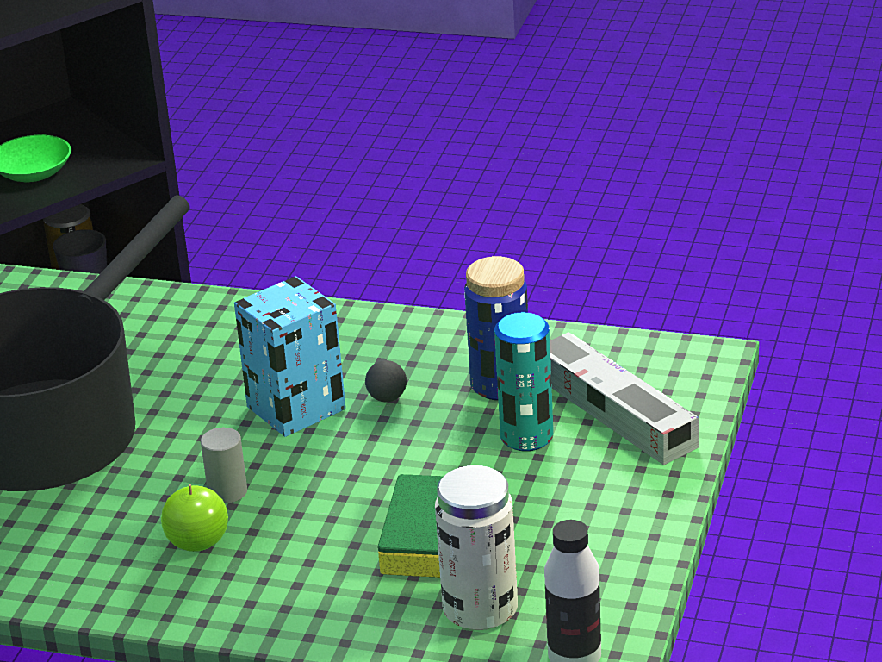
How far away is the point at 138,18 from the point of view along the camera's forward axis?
333.9 centimetres

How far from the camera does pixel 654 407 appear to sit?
229.7 centimetres

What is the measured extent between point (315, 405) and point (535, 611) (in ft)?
1.242

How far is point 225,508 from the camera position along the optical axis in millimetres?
2200

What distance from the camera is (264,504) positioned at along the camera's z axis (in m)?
2.264

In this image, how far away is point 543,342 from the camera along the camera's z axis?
2249 millimetres

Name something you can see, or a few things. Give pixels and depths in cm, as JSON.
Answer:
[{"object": "jar", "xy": [476, 547], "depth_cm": 203.0}]

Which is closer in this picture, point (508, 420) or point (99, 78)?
point (508, 420)

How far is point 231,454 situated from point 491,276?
0.317 meters

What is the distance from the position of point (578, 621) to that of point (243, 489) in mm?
420

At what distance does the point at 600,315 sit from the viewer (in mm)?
4070

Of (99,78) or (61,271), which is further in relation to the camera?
(99,78)

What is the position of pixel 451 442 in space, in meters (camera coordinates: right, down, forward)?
(0.011, 0.111, 2.332)

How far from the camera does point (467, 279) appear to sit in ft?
7.649

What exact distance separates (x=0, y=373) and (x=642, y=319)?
1803mm

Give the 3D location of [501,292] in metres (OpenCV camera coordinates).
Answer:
(0.060, -0.038, 2.316)

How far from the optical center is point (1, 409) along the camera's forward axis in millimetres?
2249
